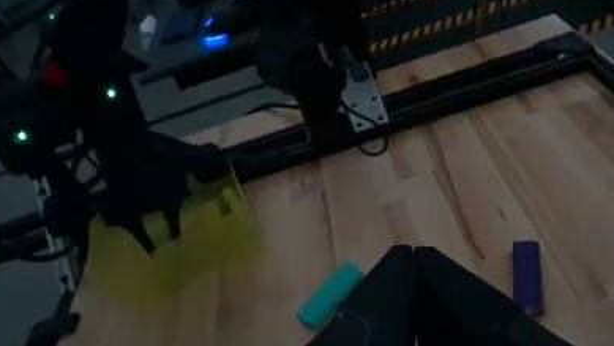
What's the depth of point (169, 255) in this frame? I need it in m. Number only.
0.606
Please tell me the depth of point (256, 131) as seen from the camera. I need it in m. Number only.
0.824
Point (316, 299) is how far from the camera? I need it in m. Number only.
0.507
how far away is point (305, 291) from the camera in this shot
I need it in m. Number only.
0.542
How far into the scene is point (207, 275), counting from the camera? I need it in m. Number only.
0.615
